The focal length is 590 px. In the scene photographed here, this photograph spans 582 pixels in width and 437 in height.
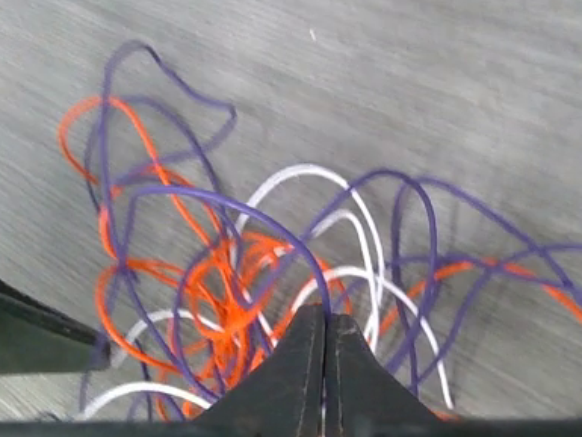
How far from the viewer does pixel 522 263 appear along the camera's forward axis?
17.5cm

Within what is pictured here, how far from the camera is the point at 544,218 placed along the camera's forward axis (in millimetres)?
171

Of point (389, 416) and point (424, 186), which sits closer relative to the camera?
point (389, 416)

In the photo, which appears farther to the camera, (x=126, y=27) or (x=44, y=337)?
(x=126, y=27)

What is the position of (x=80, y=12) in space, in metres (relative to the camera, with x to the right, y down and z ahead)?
(-0.089, -0.087, 0.264)

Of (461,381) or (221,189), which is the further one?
(221,189)

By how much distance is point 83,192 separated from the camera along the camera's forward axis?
269 millimetres

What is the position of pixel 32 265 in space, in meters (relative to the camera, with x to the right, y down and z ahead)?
(-0.122, 0.023, 0.289)

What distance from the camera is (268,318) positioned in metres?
0.22

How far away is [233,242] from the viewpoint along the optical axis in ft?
0.74

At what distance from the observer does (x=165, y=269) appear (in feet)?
0.81

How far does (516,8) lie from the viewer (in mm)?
173

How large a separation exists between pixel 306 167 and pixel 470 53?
6.7cm

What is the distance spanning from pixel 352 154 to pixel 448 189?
0.116 feet

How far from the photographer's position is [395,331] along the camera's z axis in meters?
0.20

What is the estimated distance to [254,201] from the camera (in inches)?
8.79

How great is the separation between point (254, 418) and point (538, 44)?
143 millimetres

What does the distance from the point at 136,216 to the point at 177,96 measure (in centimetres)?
5.3

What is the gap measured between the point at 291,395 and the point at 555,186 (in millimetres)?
118

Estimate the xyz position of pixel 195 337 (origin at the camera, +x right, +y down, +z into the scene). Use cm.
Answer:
(-3.8, 4.8, 23.7)

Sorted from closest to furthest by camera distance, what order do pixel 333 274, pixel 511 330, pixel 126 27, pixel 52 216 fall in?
pixel 511 330 → pixel 333 274 → pixel 126 27 → pixel 52 216

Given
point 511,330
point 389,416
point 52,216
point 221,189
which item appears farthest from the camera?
point 52,216
